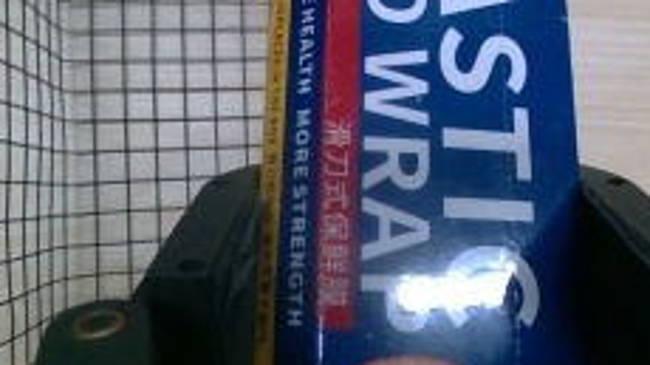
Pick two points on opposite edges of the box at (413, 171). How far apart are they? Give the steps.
Physical span ≈ 4.6 cm
Endpoints: (264, 171), (575, 171)
Apparent span = 575 - 264 = 311 px
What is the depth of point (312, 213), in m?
0.083
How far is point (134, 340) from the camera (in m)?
0.064
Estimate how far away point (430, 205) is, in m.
0.086
